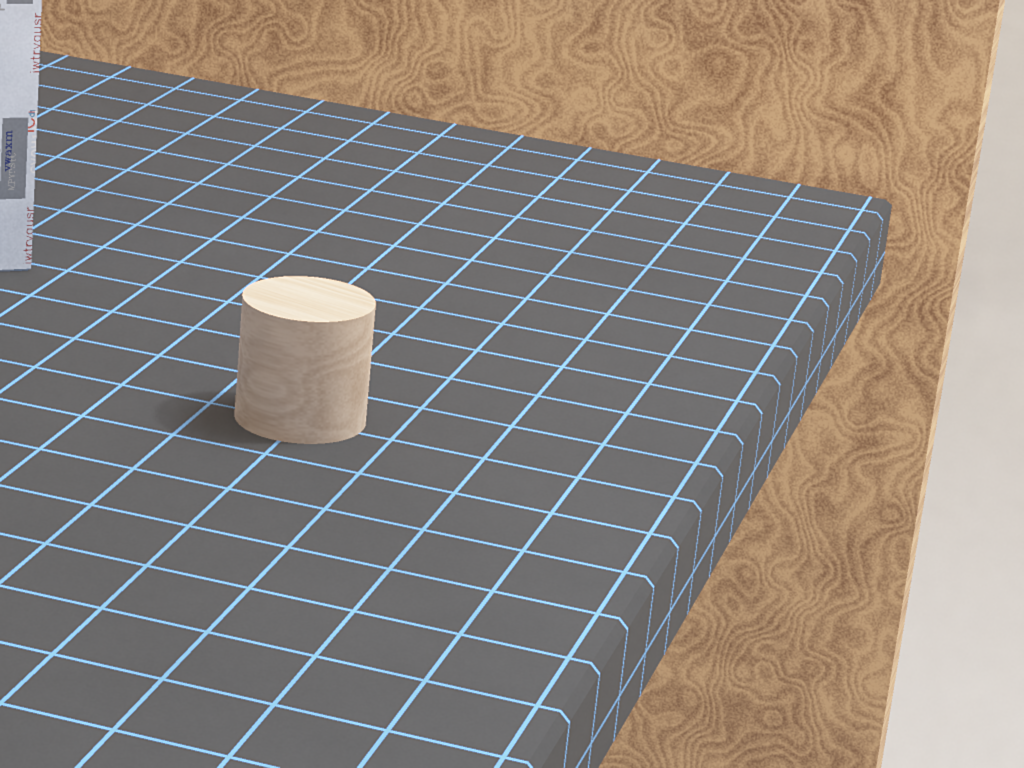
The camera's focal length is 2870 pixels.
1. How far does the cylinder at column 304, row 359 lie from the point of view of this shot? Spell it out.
Sixty-five centimetres.
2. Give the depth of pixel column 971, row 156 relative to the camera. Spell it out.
One hundred two centimetres.
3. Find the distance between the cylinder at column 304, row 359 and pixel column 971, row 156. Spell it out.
Forty-three centimetres.
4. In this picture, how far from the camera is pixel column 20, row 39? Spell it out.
Seventy-three centimetres.
